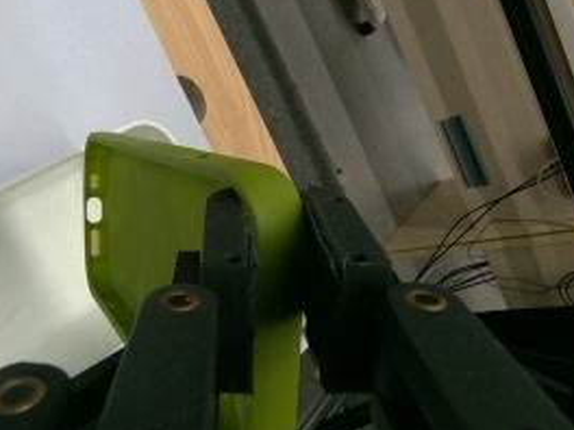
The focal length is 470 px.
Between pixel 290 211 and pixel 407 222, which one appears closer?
pixel 290 211

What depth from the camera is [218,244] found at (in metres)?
0.081

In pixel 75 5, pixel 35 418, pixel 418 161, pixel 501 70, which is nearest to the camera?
pixel 35 418

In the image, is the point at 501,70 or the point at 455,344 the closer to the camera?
the point at 455,344

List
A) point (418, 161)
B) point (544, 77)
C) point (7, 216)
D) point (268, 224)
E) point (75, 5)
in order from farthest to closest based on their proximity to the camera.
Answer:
point (418, 161) → point (544, 77) → point (75, 5) → point (7, 216) → point (268, 224)

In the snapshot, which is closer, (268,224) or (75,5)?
(268,224)

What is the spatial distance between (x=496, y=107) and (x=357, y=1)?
2.495 feet

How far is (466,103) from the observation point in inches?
52.54

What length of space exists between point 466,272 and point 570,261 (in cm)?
29.8

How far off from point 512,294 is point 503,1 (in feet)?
3.022

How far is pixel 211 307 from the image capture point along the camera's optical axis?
0.225ft

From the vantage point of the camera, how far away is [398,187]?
1859 mm

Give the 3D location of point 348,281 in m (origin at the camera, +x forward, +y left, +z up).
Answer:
(0.076, -0.009, -0.010)

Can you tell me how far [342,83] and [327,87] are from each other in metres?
0.097

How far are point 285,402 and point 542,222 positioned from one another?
1.424 meters

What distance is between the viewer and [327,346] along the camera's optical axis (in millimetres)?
81

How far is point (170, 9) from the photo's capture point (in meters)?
0.422

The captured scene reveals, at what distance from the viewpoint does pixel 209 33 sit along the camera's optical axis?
1.483 feet

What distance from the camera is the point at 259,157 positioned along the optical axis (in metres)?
0.471

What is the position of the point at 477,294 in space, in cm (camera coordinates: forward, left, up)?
(159.8, -60.0, -25.2)

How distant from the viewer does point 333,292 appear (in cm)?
7.8

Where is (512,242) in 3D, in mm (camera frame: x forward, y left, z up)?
(1417, -628, -75)

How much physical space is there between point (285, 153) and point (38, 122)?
45.49 inches
